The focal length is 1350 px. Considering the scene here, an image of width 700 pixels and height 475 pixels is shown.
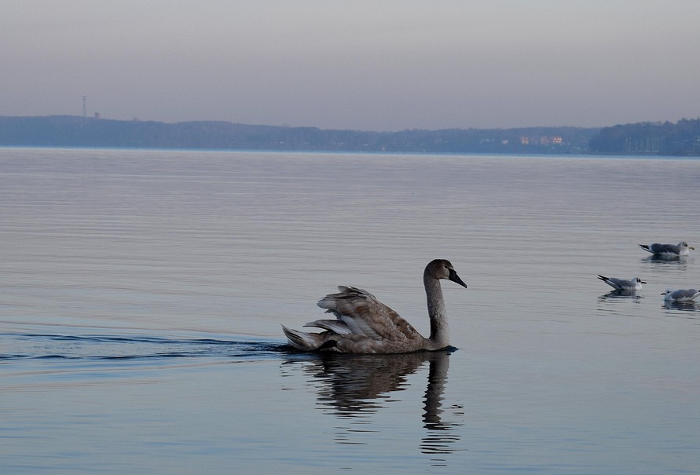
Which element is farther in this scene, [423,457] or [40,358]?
[40,358]

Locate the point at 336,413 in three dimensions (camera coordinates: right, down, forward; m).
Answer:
(-0.16, 2.13, 16.33)

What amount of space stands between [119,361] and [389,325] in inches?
170

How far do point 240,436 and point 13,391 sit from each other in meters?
3.81

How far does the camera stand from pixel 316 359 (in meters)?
20.8

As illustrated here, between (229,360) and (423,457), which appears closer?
(423,457)

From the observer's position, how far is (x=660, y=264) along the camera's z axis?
39347 mm

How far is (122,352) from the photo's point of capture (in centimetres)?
2042

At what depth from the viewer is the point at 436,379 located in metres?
19.2

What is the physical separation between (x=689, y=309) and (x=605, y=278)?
10.5 ft

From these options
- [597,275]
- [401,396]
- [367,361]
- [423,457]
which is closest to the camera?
[423,457]

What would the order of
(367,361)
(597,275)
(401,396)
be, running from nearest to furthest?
(401,396) → (367,361) → (597,275)

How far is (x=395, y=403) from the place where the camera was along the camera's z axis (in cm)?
1722

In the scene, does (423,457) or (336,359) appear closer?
(423,457)

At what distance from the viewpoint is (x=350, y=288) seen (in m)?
21.5

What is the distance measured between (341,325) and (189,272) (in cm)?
1191

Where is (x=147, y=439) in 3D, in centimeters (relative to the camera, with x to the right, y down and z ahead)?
(-217, 216, 1449)

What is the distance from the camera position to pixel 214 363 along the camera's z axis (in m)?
19.9

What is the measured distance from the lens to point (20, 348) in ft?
67.6

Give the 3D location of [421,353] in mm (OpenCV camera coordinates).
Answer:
(1152, 1873, 21748)

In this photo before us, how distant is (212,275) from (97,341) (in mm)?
10743

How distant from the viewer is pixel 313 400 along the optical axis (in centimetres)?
1717

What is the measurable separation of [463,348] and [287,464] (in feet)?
29.0
